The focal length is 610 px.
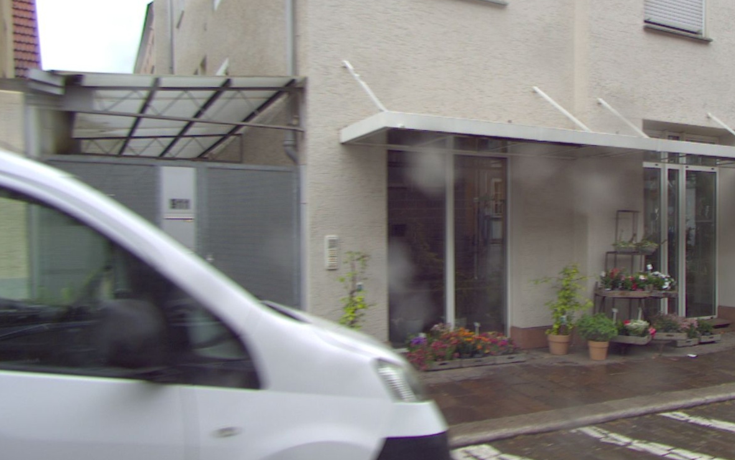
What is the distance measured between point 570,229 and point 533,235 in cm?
63

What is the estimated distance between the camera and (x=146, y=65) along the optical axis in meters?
6.04

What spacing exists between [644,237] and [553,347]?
186 centimetres

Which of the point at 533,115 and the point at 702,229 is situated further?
the point at 702,229

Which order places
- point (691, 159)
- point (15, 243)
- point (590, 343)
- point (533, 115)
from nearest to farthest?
point (15, 243) < point (590, 343) < point (533, 115) < point (691, 159)

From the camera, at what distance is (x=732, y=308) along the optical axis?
9036 mm

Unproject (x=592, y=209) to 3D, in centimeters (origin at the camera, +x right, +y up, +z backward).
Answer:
(296, 27, -776)

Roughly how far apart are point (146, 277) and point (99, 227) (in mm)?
212

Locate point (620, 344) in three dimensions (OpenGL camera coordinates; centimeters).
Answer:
(319, -138, -736)

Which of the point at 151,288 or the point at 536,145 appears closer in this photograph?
the point at 151,288

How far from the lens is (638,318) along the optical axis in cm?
718

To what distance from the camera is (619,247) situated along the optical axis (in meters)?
7.97

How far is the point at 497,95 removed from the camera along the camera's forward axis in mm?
7519

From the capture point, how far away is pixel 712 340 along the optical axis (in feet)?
25.6

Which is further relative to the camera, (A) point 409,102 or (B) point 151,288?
(A) point 409,102

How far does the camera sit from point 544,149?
7781 millimetres

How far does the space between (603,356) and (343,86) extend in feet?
14.2

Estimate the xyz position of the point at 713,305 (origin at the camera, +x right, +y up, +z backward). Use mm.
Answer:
(5674, -1188, -9380)

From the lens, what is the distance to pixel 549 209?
25.7ft

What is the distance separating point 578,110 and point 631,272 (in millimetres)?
2138

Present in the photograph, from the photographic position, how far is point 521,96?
7675 millimetres

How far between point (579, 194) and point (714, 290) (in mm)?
3559

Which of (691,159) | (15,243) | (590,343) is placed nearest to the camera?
(15,243)
